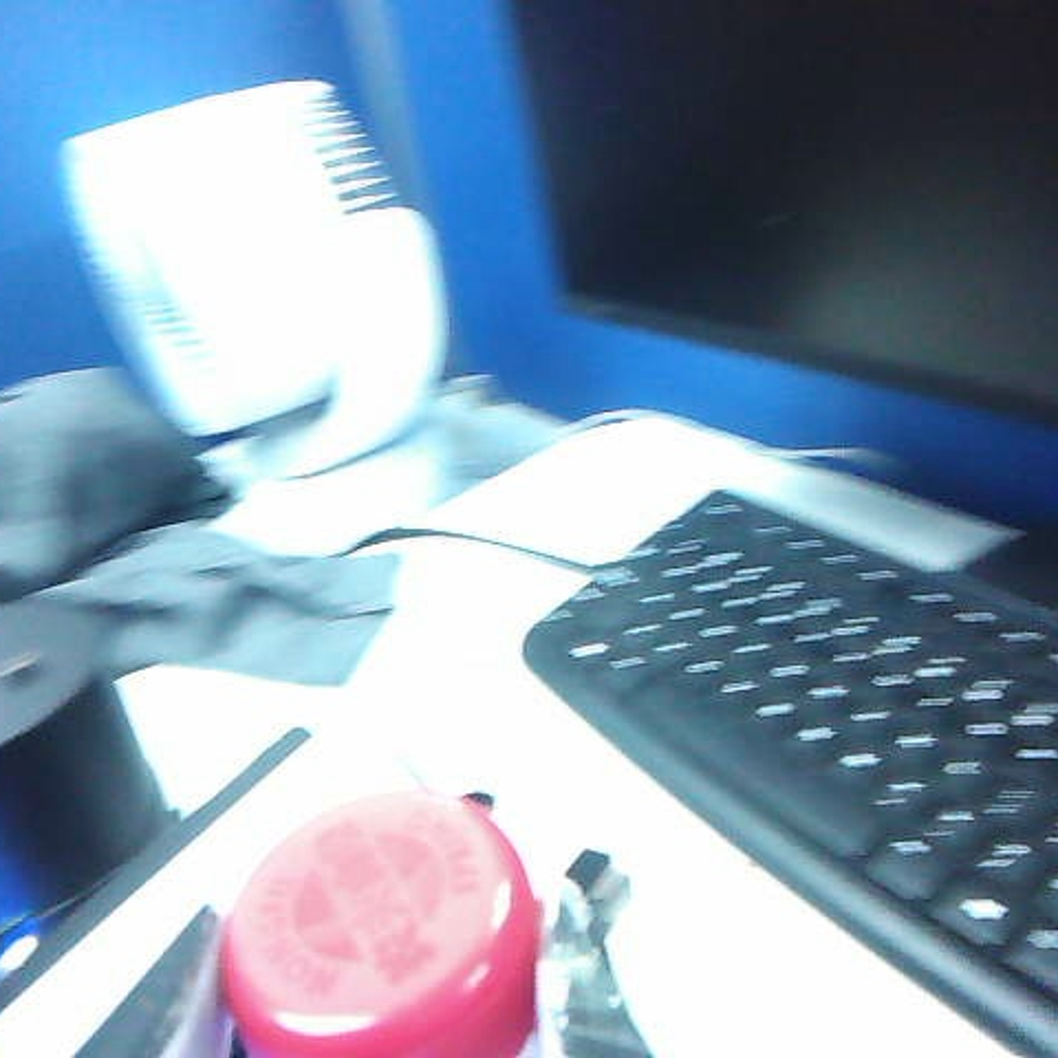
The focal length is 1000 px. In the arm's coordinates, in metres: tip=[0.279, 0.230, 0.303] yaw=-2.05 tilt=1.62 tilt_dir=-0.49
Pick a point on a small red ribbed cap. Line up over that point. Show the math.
Small red ribbed cap: pixel (380, 929)
Where the gripper would land: (382, 915)
Error right in the image ≈ 0.000 m
Error up in the image ≈ -0.003 m
Image right, in the arm's axes = (cos(yaw), sin(yaw)) = (cos(-2.05), sin(-2.05)) = (-0.461, -0.887)
Image up, in the arm's axes = (-sin(yaw), cos(yaw)) = (0.887, -0.461)
Move = error right * image right + error up * image up = 0.000 * (-0.461, -0.887) + (-0.003) * (0.887, -0.461) = (-0.003, 0.001) m
Target = tip + move = (0.279, 0.230) + (-0.003, 0.001) = (0.276, 0.231) m
Length of the move = sqrt((-0.003)^2 + 0.001^2) = 0.003 m
Already lined up (within 0.02 m)? 0.003 < 0.02, so yes
